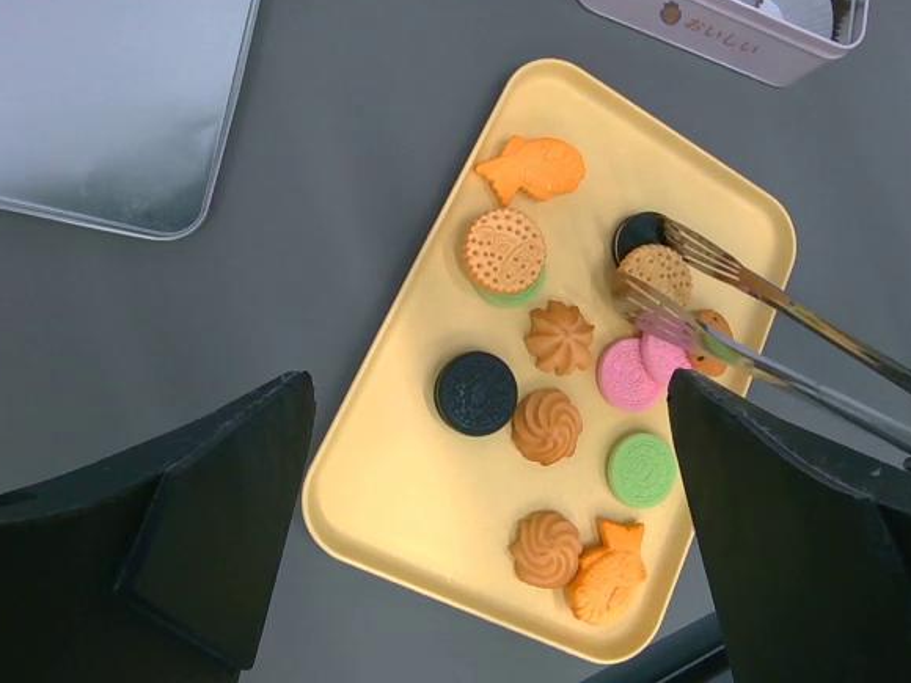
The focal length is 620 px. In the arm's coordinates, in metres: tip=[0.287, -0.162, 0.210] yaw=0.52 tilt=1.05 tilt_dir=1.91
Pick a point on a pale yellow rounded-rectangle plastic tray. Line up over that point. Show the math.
Pale yellow rounded-rectangle plastic tray: pixel (399, 509)
Spot straight below the gripper: (389, 392)
Gap right in the picture ≈ 0.006 m
Gap up in the picture ≈ -0.061 m
Picture right, in the arm's axes = (cos(yaw), sin(yaw)) = (cos(0.52), sin(0.52)) = (0.868, 0.497)
Picture up, in the arm's axes = (-sin(yaw), cos(yaw)) = (-0.497, 0.868)
Move = gap right × picture right + gap up × picture up = 0.006 × (0.868, 0.497) + (-0.061) × (-0.497, 0.868) = (0.036, -0.050) m
New position = tip + move = (0.287, -0.162) + (0.036, -0.050) = (0.323, -0.212) m
Length of the move = √(0.036² + (-0.050)²) = 0.062 m
Lined up to begin with (within 0.02 m)? 0.062 ≥ 0.02, so no
